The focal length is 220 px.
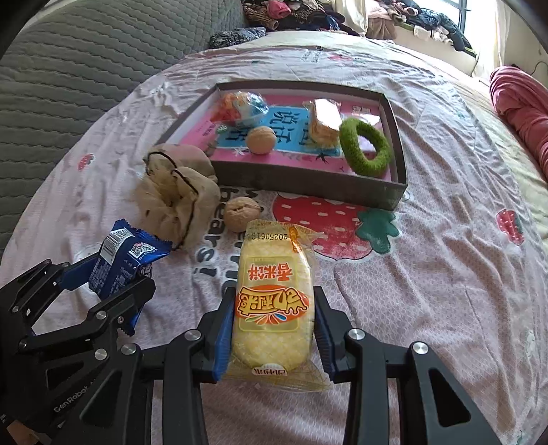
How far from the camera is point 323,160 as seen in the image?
0.238 meters

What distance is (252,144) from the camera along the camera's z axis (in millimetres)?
238

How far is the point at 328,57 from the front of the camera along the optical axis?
0.493m

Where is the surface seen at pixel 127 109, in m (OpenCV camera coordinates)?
(-0.387, -0.310, 0.431)

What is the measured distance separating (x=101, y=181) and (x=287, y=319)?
1.148 feet

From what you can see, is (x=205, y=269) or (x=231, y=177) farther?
(x=231, y=177)

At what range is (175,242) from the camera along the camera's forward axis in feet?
0.608

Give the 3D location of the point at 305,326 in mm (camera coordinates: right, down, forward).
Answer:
(14, 47, 90)

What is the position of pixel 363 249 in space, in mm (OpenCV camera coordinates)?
(76, 22, 172)

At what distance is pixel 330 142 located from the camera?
239 mm

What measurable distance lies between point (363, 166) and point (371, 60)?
0.581 meters

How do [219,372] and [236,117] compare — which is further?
[236,117]

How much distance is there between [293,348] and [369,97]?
0.375 m

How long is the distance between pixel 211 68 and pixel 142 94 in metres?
0.213

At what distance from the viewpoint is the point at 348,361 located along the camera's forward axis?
6.3 cm

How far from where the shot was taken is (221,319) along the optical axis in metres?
0.084

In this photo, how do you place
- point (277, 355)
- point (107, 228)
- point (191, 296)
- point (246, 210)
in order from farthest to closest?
point (107, 228) → point (246, 210) → point (191, 296) → point (277, 355)

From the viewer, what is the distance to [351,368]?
60mm

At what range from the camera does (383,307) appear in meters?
0.138

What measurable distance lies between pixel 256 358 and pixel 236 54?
0.800 m

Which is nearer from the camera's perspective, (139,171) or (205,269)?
(205,269)

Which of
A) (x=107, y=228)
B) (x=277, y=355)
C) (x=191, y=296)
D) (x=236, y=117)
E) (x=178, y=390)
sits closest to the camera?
(x=178, y=390)

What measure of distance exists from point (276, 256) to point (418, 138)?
0.943 feet
